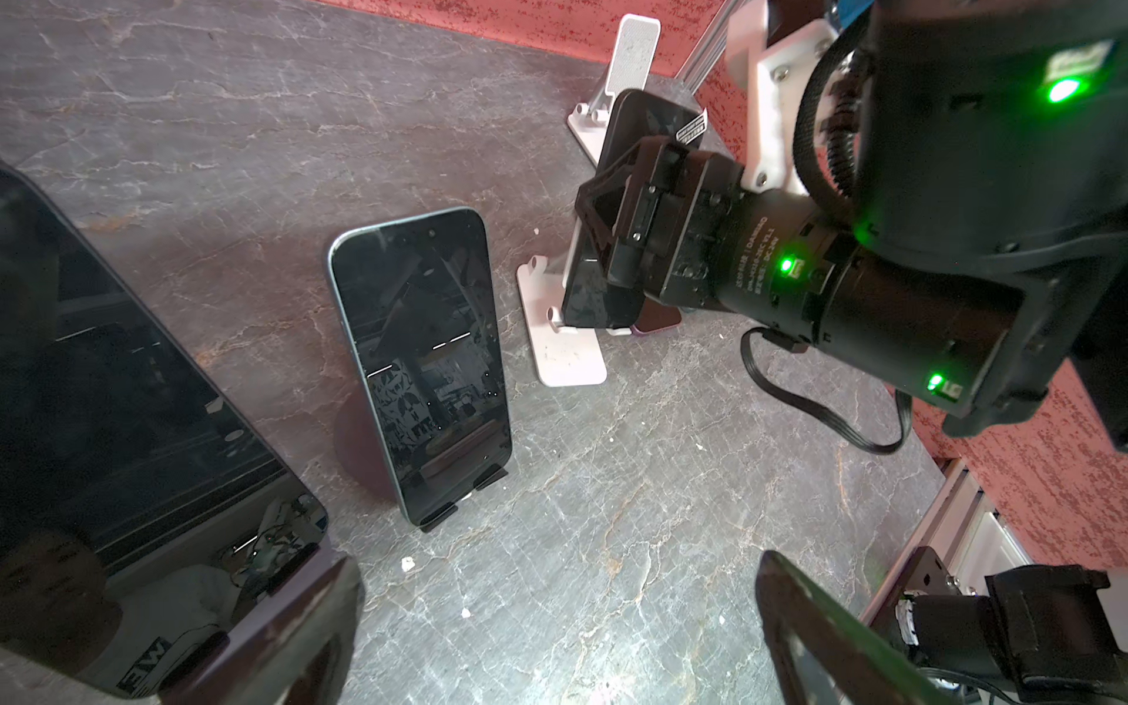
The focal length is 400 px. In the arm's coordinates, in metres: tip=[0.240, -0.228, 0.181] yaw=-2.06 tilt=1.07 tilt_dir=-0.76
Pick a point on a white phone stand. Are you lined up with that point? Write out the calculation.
White phone stand: pixel (564, 354)
Spot straight below the gripper: (432, 591)
Gap right in the image ≈ 0.082 m
Gap up in the image ≈ 0.163 m
Image right, in the arm's axes = (cos(yaw), sin(yaw)) = (cos(-2.06), sin(-2.06)) = (-0.470, -0.883)
Image up, in the arm's axes = (-sin(yaw), cos(yaw)) = (0.883, -0.470)
Move = gap right × image right + gap up × image up = 0.082 × (-0.470, -0.883) + 0.163 × (0.883, -0.470) = (0.105, -0.149) m
Goal = tip + move = (0.240, -0.228) + (0.105, -0.149) = (0.345, -0.377) m
Length of the move = √(0.105² + (-0.149)²) = 0.182 m
Lined up (within 0.02 m)? 0.182 ≥ 0.02, so no
